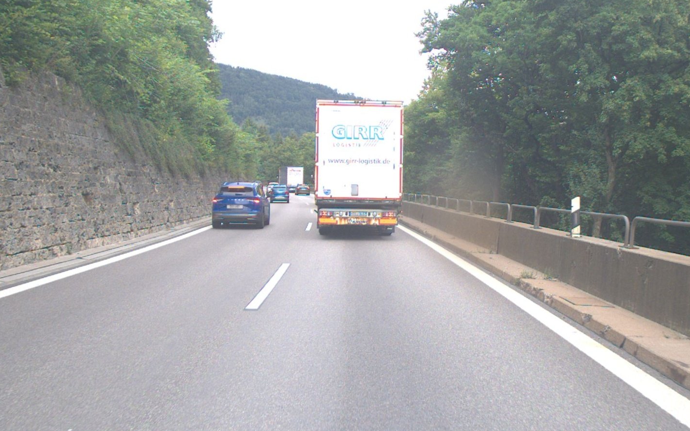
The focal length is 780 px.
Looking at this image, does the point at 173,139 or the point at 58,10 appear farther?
the point at 173,139

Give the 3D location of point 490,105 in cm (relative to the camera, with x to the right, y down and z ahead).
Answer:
(864, -620, 4579)

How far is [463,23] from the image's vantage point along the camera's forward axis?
38.5 metres

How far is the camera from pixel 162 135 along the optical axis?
27749 mm

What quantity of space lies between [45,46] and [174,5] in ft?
18.7

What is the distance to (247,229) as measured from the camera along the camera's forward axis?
2829 cm

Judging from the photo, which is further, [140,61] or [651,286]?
[140,61]

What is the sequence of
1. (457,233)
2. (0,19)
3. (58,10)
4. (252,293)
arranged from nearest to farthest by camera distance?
1. (252,293)
2. (0,19)
3. (58,10)
4. (457,233)

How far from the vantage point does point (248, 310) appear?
9880mm

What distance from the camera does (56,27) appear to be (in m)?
17.9

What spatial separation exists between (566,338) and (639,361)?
109 centimetres

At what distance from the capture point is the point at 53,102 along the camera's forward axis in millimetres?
17763

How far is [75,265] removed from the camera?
15596mm

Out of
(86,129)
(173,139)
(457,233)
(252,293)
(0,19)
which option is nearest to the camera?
(252,293)

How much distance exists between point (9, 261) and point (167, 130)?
53.8 ft

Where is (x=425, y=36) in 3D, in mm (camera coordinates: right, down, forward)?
(4880, -10320, 46729)

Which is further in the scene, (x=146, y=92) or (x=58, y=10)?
(x=146, y=92)

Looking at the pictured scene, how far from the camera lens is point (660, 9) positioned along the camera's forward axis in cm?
2393

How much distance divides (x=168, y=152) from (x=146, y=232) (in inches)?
237

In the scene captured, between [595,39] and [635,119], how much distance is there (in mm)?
4269

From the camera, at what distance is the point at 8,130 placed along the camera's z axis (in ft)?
49.2

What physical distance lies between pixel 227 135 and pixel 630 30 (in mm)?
27814

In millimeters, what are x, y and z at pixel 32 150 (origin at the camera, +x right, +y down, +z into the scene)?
(-6268, -1249, 15903)
